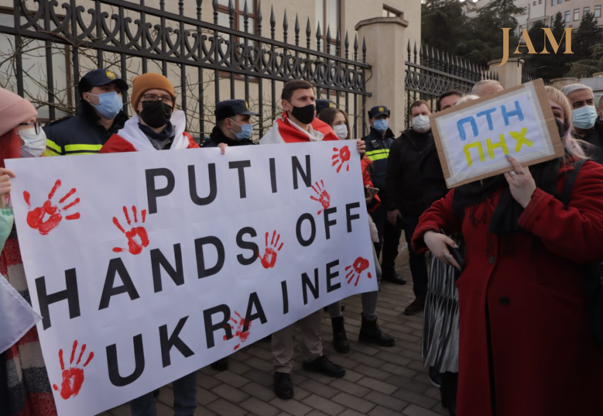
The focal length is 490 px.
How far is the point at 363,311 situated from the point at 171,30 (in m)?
2.89

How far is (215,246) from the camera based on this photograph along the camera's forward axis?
2807 millimetres

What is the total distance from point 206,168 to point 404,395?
205 cm

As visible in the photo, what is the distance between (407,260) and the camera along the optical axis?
6.91 metres

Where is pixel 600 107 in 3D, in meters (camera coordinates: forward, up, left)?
(5.95, 1.23, -3.65)

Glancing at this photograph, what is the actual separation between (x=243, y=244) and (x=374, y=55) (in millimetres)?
4462

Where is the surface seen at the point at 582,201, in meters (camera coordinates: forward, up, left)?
(1.81, 0.02, -1.04)

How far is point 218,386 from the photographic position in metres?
3.52

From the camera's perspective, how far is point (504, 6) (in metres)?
38.8

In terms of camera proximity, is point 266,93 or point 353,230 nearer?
point 353,230

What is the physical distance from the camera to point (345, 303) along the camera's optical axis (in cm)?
530

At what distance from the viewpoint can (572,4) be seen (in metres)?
68.9

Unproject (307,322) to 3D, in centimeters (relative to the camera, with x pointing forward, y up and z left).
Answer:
(366, -86, -5)

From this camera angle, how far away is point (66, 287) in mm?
2182

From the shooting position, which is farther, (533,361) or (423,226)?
(423,226)

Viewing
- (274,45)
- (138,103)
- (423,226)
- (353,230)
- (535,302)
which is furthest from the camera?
(274,45)

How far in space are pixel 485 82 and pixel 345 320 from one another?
2589 mm

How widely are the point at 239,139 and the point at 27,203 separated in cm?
201

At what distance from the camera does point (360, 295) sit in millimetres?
5598

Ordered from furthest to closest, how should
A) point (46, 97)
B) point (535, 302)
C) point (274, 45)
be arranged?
1. point (46, 97)
2. point (274, 45)
3. point (535, 302)

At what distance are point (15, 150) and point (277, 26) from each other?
9804 millimetres

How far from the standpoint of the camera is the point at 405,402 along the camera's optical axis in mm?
3256

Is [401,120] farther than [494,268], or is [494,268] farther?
[401,120]
